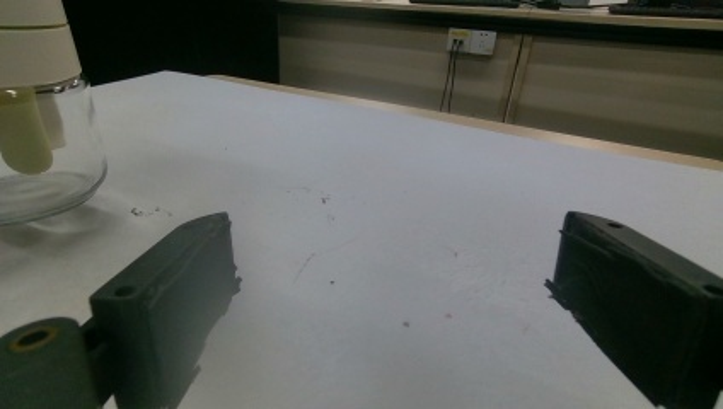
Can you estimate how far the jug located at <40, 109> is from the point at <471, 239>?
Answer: 25.7 centimeters
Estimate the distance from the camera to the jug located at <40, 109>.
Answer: 19.3 centimeters
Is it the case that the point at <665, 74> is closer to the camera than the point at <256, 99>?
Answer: Nope
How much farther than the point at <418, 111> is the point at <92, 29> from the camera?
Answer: 33.5 centimeters
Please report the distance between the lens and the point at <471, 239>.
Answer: 24.3 centimeters
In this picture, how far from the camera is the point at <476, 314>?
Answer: 18.9 centimeters
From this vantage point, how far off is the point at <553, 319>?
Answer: 18.7 centimeters
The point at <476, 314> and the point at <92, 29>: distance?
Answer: 110.0 centimeters
